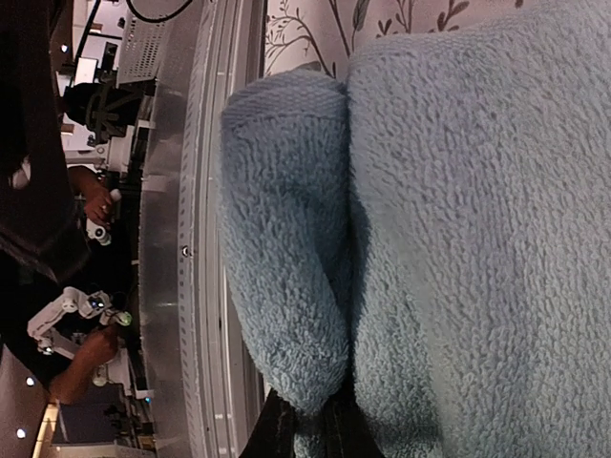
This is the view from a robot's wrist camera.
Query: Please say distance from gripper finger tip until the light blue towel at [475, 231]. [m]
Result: About 0.071 m
